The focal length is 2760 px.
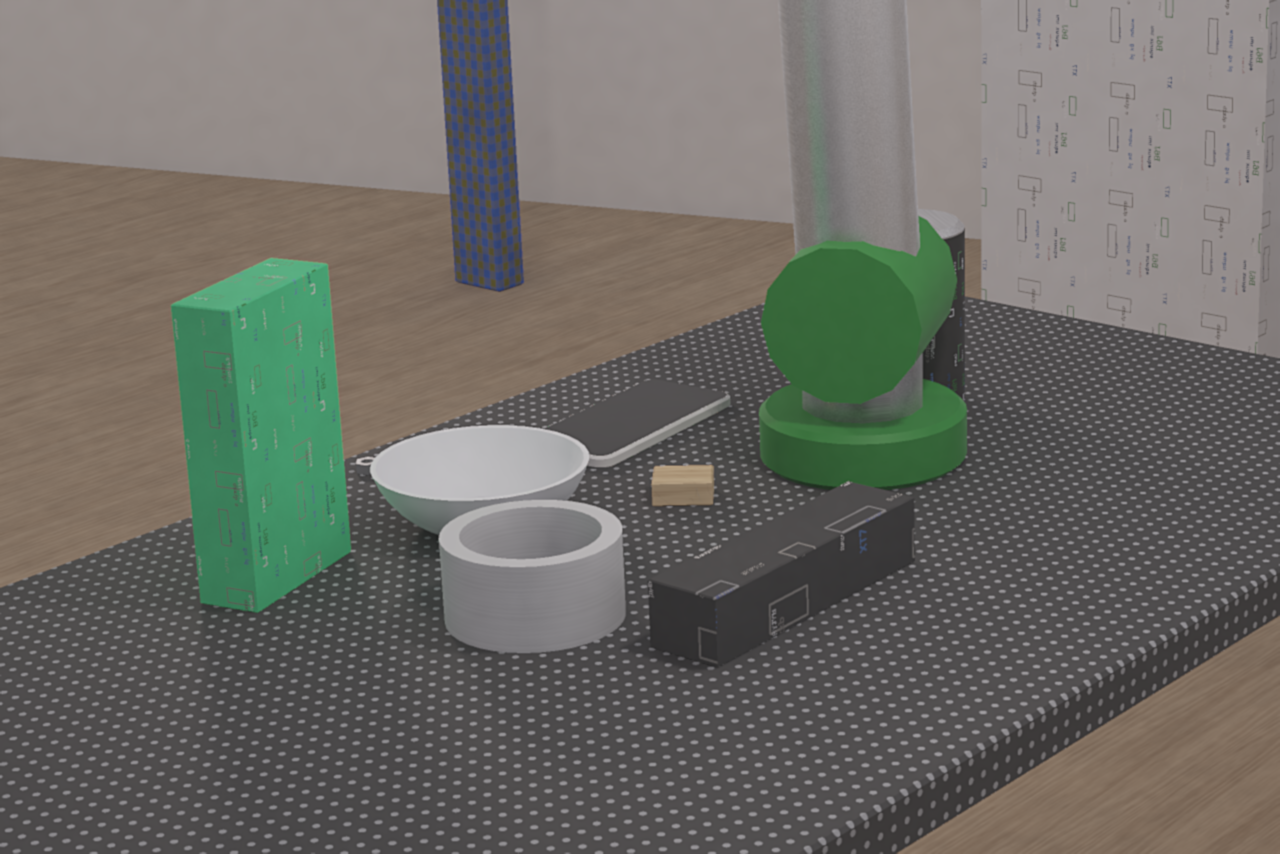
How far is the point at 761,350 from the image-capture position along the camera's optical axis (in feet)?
6.23

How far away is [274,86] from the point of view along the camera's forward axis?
222.14 inches

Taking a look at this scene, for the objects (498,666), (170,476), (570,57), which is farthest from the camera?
(570,57)

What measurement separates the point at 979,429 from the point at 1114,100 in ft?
5.64

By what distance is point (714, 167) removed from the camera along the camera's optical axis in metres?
5.25

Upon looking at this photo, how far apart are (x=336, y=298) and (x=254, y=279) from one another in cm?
339.3

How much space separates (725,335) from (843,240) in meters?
0.34

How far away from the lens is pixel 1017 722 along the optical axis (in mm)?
1326

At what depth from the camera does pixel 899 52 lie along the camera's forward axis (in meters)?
1.59

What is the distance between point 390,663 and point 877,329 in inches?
14.44

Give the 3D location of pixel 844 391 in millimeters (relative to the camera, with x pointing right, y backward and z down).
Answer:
(120, -1620, -21)

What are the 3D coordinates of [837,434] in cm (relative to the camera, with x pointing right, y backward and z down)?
(11.6, -162.4, 0.4)

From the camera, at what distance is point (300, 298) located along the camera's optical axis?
149.6 centimetres

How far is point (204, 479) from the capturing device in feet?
4.86

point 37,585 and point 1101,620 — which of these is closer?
point 1101,620

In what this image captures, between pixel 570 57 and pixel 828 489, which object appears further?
pixel 570 57

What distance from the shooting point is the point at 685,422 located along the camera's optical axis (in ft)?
5.73
